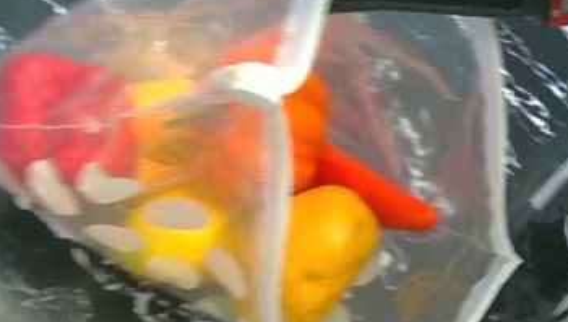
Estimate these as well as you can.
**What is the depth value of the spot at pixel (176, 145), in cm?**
28.6 centimeters

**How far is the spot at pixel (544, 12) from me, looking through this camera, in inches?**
9.1 inches

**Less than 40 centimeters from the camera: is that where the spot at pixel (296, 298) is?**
yes

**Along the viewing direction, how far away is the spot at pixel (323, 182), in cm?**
35.3 centimeters

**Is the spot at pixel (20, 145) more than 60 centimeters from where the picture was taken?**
no

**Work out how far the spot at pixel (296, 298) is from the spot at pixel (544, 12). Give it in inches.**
6.4 inches

